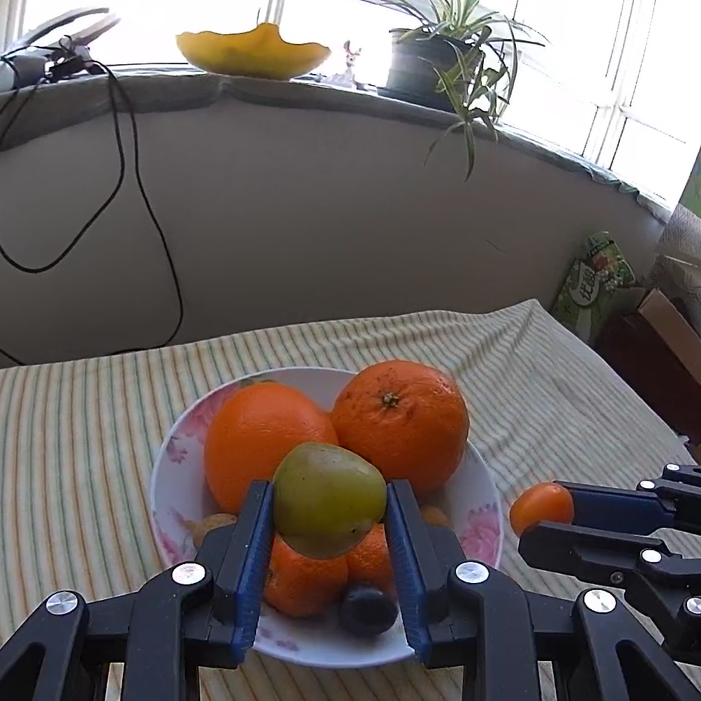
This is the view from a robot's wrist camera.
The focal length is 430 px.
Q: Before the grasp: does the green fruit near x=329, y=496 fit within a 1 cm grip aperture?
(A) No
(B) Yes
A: A
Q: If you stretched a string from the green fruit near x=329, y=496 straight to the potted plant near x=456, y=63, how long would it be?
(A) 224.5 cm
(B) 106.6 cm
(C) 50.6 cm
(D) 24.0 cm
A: C
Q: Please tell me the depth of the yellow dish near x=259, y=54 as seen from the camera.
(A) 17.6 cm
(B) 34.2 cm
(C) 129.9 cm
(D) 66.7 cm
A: B
